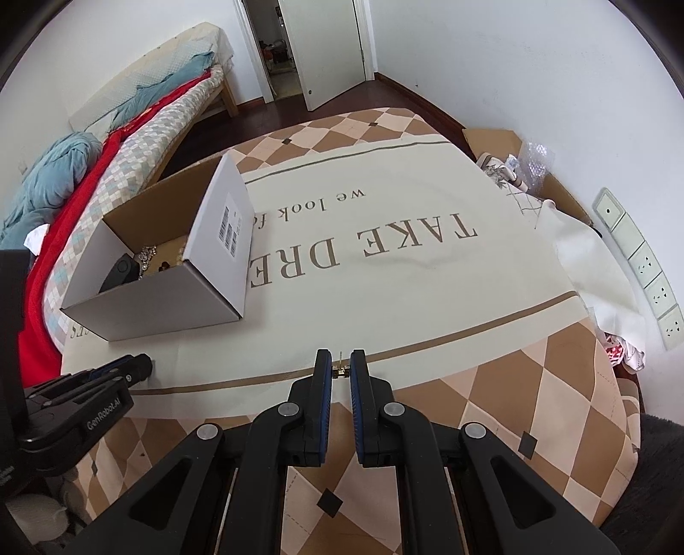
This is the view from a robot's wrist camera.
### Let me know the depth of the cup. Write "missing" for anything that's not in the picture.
missing

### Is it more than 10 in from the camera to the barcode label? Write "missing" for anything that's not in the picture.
no

